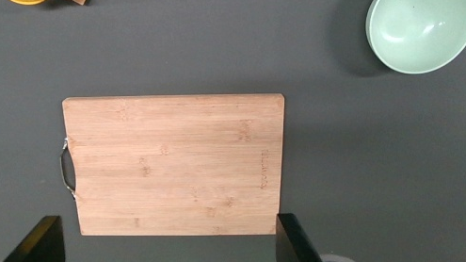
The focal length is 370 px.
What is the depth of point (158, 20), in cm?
52.2
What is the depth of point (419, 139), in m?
0.564
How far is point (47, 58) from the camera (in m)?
0.541
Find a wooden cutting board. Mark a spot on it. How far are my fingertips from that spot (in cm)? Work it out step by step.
Where the fingertips would meet: at (171, 238), depth ≈ 16.4 cm
Wooden cutting board: at (167, 164), depth ≈ 57.4 cm
Forward = object depth − fingertip depth = 57.4 − 16.4 = 41.0 cm
Right of the fingertips ≈ -3.2 cm
Down from the fingertips ≈ 3.9 cm
Straight-line distance = √(forward² + right² + down²) = √(41.0² + (-3.2)² + 3.9²) = 41.3 cm
